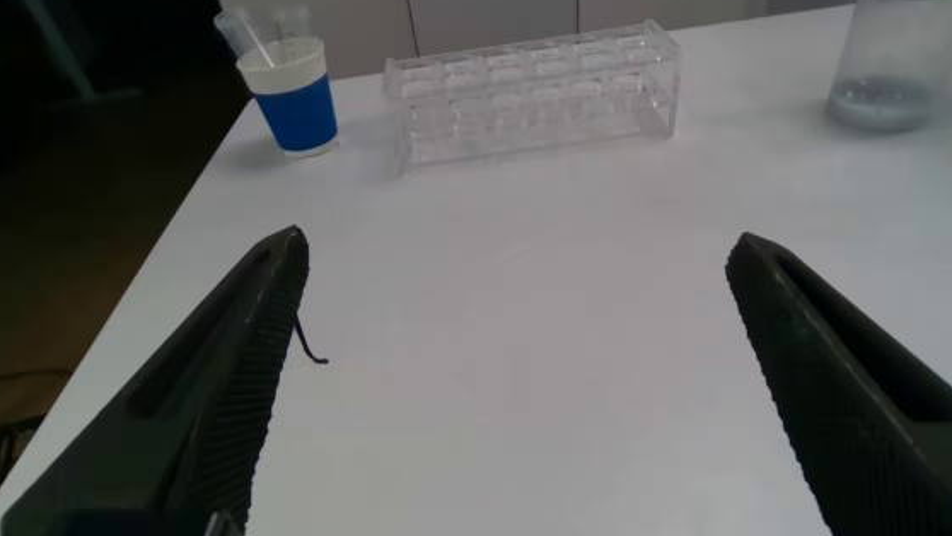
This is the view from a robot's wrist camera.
longest dimension the blue paper cup
Use inches.
=> 3.9 inches
Grasp planning: width of the blue paper cup (inches)?
=> 2.6 inches
Depth reading at the blue paper cup (inches)?
=> 18.9 inches
